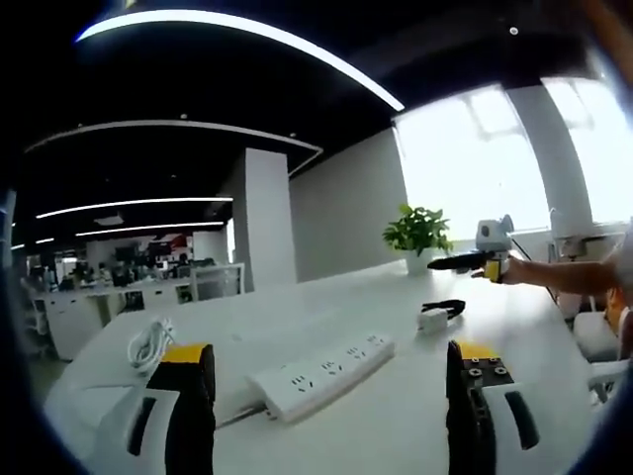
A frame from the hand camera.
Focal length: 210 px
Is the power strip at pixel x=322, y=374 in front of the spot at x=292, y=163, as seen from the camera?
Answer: yes
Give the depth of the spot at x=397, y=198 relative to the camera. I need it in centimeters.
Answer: Around 249.9cm.
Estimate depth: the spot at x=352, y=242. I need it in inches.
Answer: 120.6in.
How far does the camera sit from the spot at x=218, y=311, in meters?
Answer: About 0.641m.
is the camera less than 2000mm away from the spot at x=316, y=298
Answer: yes
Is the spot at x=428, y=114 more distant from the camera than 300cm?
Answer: no
